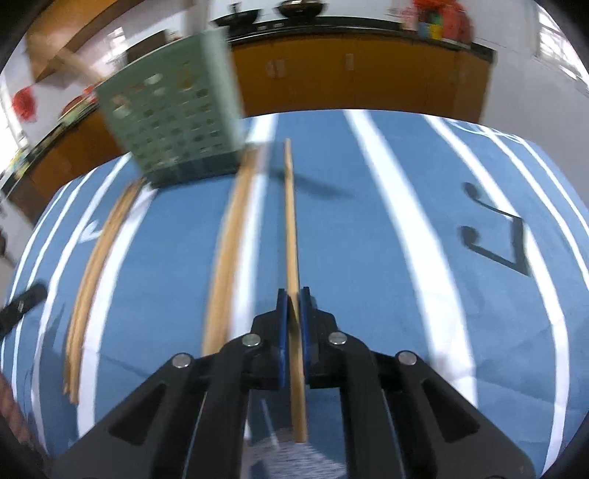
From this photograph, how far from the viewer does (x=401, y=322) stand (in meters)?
0.11

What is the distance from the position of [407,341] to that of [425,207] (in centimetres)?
11.1

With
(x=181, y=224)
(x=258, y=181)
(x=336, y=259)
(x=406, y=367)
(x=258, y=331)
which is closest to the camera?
(x=406, y=367)

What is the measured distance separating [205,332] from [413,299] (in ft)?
0.42

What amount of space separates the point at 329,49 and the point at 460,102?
1005 millimetres

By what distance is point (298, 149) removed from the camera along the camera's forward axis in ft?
0.76

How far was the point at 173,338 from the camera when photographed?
0.12 m

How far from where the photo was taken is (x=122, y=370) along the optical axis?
10.6cm

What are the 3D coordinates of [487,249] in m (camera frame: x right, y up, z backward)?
(0.155, -0.007, -0.131)

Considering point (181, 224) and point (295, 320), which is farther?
point (181, 224)

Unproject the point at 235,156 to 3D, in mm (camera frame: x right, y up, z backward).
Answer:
(-55, 81, -203)

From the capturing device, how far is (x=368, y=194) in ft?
0.58

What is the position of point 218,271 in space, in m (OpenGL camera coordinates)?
(-0.051, -0.021, -0.147)

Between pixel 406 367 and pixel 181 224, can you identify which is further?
pixel 181 224

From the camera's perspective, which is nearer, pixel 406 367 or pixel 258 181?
pixel 406 367

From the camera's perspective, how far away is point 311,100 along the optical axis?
3.728ft

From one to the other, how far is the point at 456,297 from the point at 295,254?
113mm

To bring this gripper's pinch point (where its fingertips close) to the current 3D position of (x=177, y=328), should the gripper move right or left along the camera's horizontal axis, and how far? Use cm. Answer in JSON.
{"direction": "left", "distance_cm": 7.7}

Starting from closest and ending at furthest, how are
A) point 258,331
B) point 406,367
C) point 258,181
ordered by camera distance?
point 406,367 < point 258,331 < point 258,181

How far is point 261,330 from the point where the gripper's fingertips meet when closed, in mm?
45

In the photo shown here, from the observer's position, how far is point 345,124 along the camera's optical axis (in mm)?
258

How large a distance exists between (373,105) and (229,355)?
1.49 m

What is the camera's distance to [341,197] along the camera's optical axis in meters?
0.18

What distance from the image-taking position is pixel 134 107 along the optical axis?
13.9cm

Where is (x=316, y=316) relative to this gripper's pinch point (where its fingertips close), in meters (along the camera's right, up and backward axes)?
(0.009, 0.003, 0.034)

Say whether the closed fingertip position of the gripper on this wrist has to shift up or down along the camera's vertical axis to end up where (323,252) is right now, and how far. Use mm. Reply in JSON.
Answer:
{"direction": "up", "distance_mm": 28}

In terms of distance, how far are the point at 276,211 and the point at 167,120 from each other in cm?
13.3
